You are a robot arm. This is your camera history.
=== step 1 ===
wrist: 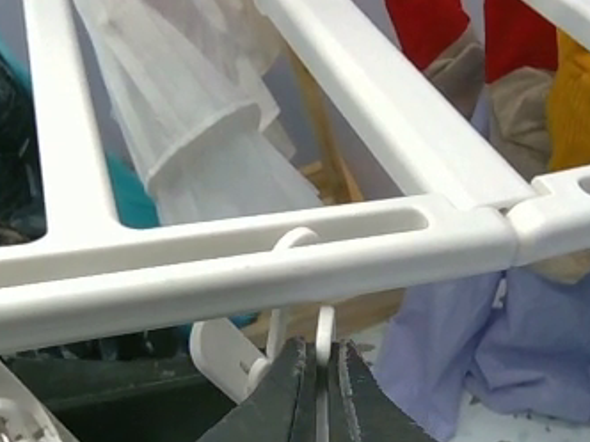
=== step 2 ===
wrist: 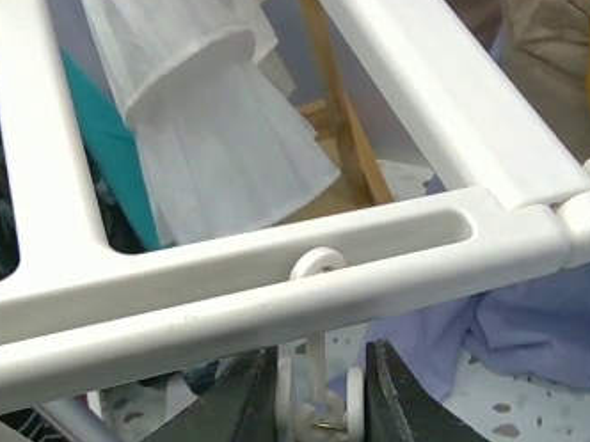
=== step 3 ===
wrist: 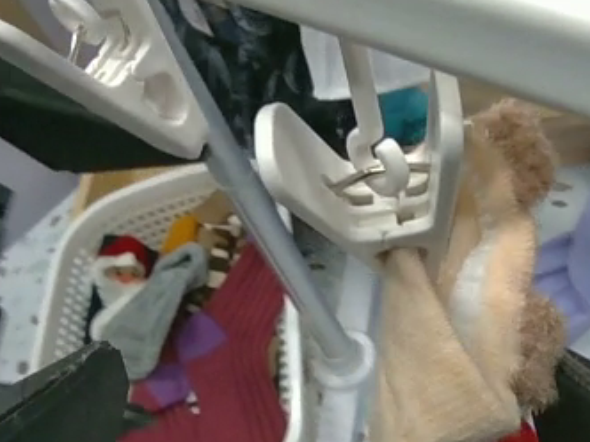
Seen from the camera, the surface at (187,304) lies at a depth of 25.9 inches.
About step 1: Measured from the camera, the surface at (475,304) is 22.6 inches away.
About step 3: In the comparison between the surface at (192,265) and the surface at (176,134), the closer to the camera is the surface at (176,134).
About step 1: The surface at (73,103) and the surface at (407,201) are 3.3 inches apart.
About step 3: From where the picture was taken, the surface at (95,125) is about 9.3 inches away.
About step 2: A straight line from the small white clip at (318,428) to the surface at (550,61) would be 14.6 inches long.
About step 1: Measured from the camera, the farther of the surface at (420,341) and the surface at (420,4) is the surface at (420,341).
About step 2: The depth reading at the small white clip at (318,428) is 4.8 inches.
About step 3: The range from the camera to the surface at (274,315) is 25.0 inches.
